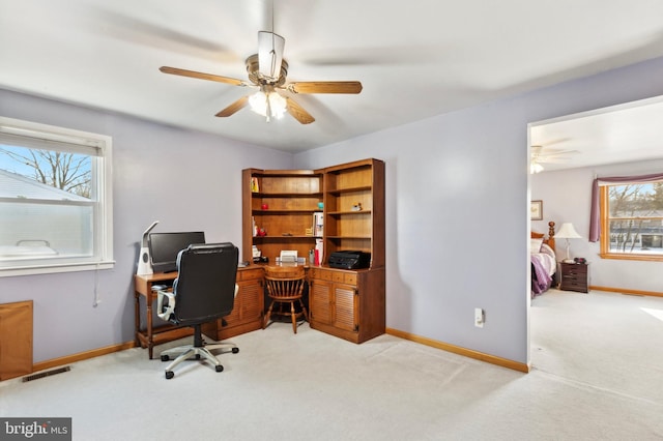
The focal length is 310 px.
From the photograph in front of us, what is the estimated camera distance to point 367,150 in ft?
13.0

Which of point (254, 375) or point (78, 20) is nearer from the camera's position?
point (78, 20)

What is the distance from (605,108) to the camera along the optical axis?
234cm

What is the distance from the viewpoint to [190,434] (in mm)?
1904

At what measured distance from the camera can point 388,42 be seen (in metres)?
1.95

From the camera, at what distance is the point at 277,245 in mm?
4574

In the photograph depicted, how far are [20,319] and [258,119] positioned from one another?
9.01 ft

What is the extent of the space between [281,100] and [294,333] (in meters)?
2.65

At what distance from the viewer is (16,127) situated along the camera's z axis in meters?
2.65

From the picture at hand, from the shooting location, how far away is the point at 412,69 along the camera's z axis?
2.29m

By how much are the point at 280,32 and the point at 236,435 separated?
2.42m

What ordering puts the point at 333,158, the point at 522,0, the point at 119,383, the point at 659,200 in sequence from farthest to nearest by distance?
1. the point at 659,200
2. the point at 333,158
3. the point at 119,383
4. the point at 522,0

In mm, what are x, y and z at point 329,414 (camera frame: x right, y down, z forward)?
(-10, 1305, 2102)

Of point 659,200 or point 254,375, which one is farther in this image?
point 659,200

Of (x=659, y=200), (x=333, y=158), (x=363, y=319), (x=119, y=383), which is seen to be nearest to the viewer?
(x=119, y=383)

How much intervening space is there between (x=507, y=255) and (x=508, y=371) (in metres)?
1.01

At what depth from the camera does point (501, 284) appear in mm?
2859

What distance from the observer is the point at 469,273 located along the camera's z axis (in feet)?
10.0

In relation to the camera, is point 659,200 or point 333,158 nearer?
point 333,158

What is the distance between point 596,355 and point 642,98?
2.35 m

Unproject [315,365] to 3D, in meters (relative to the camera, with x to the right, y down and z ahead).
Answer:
(-0.15, 1.32, 2.83)

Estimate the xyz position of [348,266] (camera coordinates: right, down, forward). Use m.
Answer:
(0.20, 0.53, 3.58)

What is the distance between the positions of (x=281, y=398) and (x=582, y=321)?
13.3 ft
